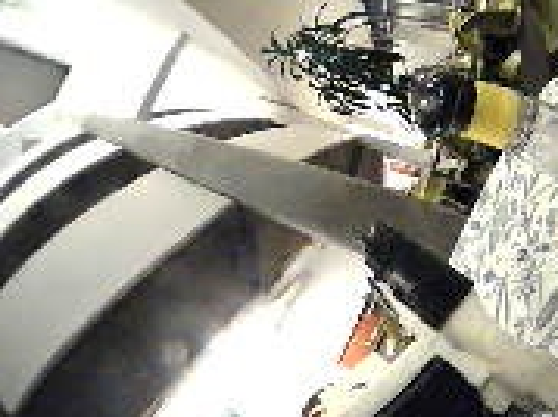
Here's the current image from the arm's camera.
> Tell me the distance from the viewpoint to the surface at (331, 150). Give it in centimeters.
347.5 cm
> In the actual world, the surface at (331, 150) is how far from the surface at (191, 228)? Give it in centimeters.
235.9 cm
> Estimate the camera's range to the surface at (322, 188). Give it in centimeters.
193.2 cm
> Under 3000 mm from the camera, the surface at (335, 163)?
no
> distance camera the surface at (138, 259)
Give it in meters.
1.795 m
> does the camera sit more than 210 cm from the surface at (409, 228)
no
